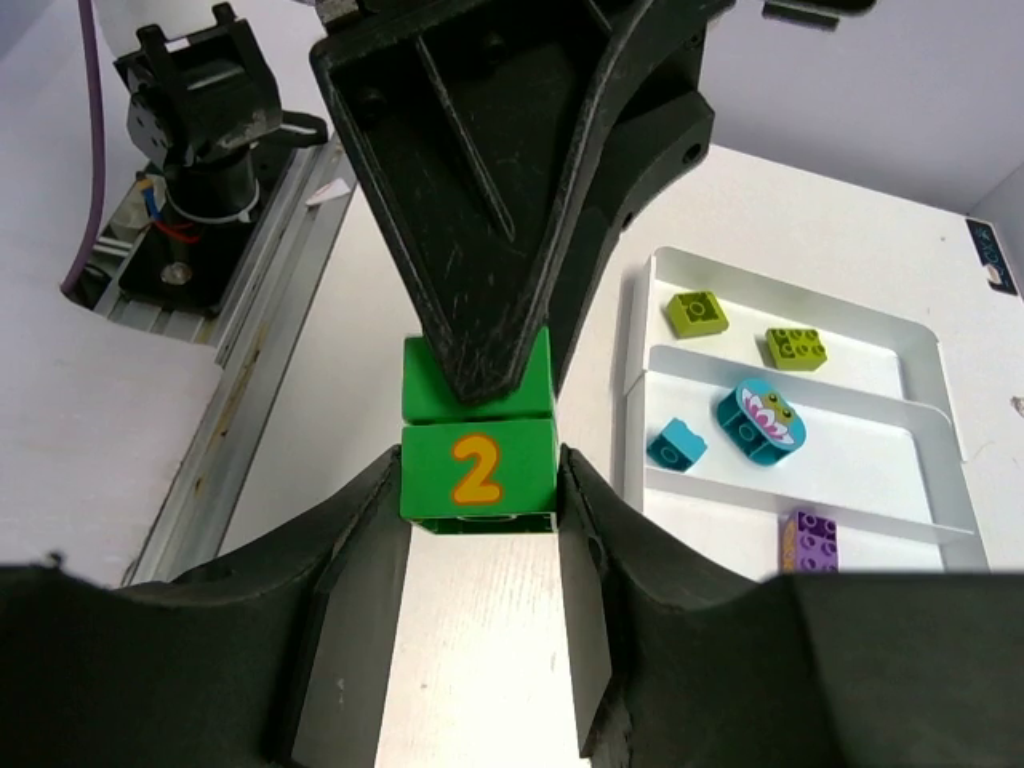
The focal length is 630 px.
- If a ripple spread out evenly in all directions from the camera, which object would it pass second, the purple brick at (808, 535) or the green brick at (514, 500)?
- The purple brick
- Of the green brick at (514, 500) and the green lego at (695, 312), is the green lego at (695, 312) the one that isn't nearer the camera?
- Yes
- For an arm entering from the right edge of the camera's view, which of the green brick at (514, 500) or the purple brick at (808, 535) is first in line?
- The purple brick
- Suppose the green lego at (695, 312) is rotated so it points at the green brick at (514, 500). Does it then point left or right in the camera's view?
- Left
